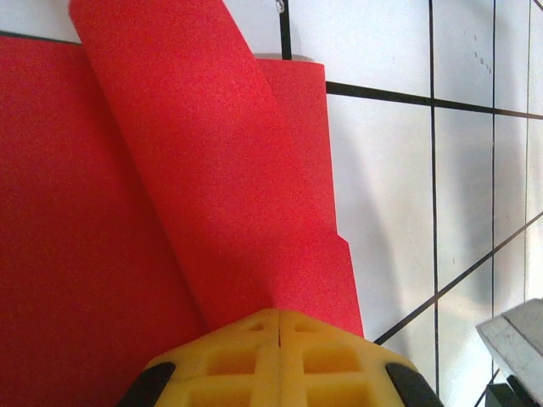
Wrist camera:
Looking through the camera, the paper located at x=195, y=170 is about 7.2 centimetres away.
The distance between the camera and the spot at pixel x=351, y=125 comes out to 12.0 centimetres.
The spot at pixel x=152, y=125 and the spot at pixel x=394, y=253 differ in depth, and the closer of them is the spot at pixel x=152, y=125.
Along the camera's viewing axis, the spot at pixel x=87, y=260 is 6.3 centimetres out.
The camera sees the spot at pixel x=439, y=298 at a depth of 17.9 centimetres.
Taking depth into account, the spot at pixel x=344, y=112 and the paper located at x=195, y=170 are 6.5 centimetres apart.
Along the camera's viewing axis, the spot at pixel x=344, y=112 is 11.6 centimetres out.
